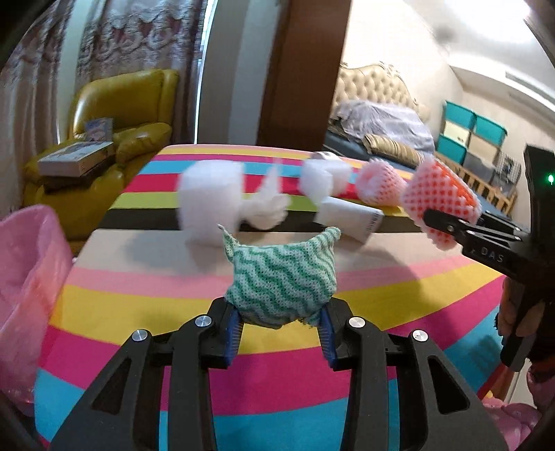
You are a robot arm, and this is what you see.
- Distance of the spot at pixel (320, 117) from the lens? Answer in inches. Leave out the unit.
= 29.6
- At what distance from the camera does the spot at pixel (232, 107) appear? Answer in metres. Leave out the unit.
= 1.303
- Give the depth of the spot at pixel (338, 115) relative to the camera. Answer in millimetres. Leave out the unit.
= 1600
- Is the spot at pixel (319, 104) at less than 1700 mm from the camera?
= Yes
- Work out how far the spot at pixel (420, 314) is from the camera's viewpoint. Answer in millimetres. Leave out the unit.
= 165
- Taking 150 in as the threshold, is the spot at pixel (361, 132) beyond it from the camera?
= No
